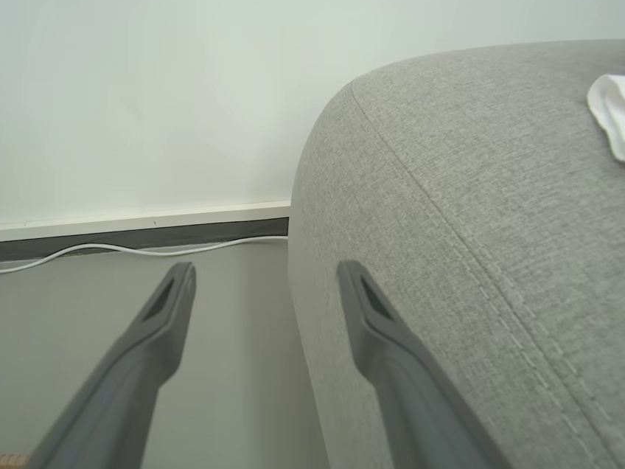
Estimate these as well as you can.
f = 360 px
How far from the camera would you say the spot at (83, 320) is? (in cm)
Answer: 41.5 cm
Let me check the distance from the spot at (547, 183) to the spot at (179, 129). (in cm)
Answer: 37.7 cm
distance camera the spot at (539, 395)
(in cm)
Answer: 10.8 cm
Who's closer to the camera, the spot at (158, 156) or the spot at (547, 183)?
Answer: the spot at (547, 183)
